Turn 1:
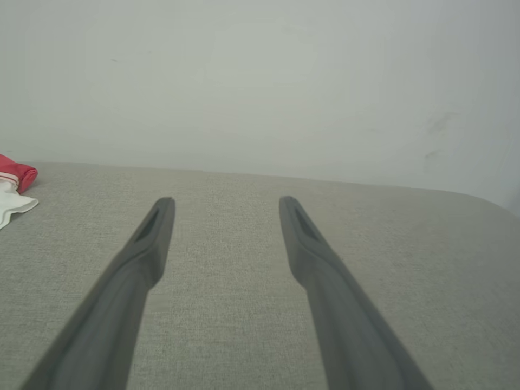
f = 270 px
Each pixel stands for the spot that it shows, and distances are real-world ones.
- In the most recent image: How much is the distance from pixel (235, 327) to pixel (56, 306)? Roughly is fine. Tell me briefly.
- About 15 cm, straight-line.
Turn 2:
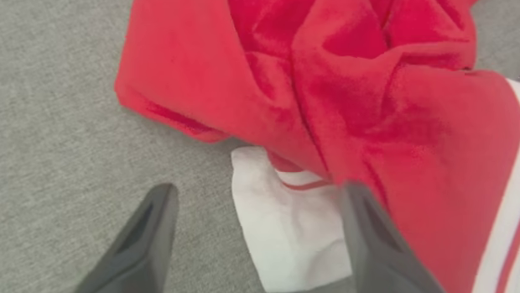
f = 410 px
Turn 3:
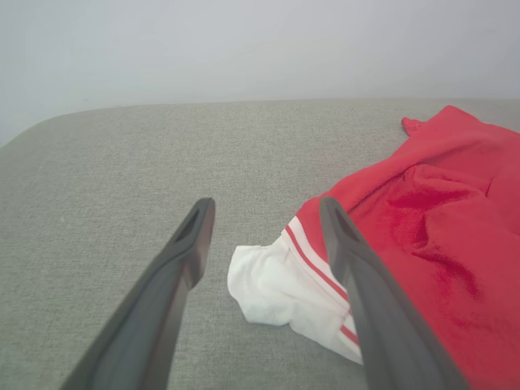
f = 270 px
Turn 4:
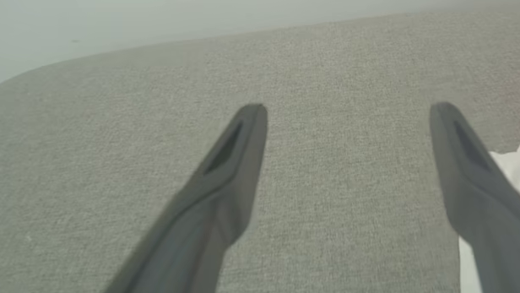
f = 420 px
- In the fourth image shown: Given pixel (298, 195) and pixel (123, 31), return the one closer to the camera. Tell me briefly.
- Pixel (298, 195) sits closer.
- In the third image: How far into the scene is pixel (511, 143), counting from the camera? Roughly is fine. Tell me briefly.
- 26 cm from the camera.
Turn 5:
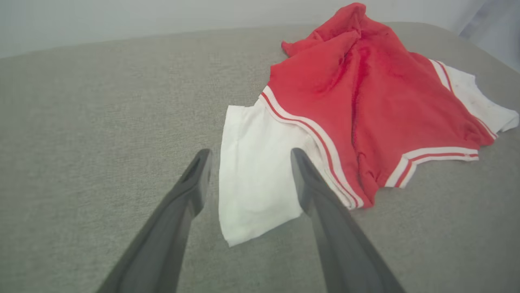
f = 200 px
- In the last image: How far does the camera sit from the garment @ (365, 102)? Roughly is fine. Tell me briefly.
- 22 cm.
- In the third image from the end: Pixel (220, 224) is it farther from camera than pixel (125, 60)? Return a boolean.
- false
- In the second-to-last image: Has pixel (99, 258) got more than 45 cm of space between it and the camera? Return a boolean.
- false
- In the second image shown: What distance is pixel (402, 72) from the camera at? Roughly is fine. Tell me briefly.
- Its depth is about 14 cm.
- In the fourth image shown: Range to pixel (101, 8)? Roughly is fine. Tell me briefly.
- Close to 66 cm.
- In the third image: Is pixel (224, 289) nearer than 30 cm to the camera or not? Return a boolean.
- true
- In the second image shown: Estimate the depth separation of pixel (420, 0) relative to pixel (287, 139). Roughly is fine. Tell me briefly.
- That's about 3 cm.
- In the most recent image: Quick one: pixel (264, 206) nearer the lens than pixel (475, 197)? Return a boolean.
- true
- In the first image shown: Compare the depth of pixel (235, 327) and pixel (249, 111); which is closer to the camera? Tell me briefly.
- Going with pixel (235, 327).
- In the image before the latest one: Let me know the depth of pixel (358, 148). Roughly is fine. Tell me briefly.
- Its depth is about 26 cm.
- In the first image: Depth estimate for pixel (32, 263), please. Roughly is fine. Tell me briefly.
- Maybe 23 cm.
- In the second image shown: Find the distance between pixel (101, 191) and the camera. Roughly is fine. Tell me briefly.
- About 17 cm from the camera.
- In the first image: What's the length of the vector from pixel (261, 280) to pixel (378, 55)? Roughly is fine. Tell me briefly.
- Straight line: 61 cm.
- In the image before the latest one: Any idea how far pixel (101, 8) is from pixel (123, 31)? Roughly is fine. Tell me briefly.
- Just about 4 cm.
